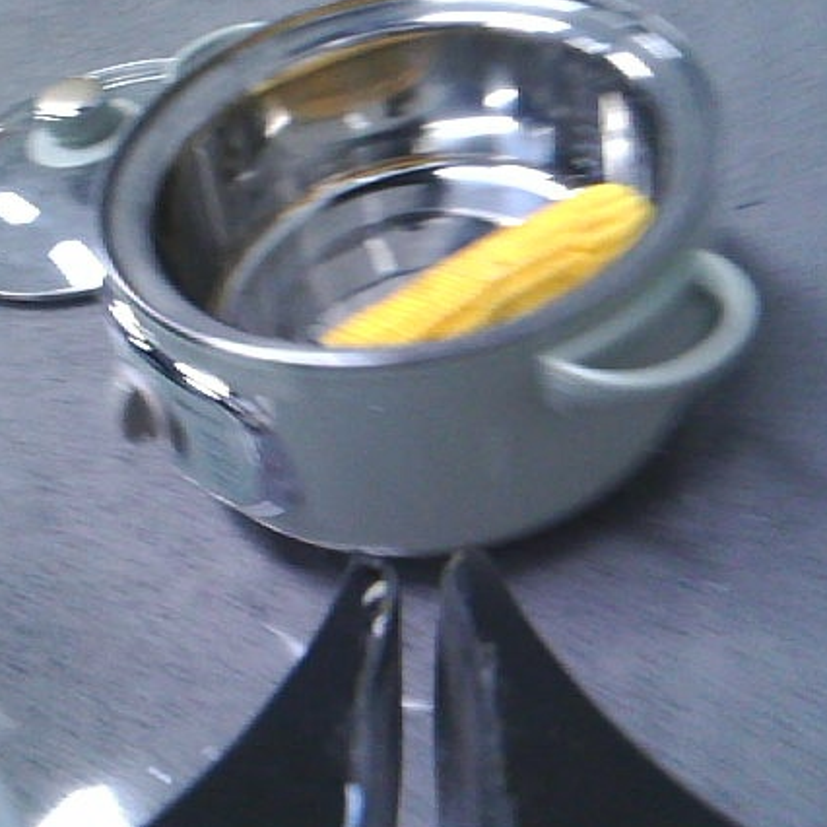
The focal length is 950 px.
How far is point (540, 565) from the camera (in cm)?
38.1
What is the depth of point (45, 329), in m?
0.52
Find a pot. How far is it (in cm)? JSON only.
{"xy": [344, 140], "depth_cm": 45.3}
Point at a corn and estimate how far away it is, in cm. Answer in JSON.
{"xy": [521, 266], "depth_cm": 36.4}
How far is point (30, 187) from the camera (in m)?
0.60
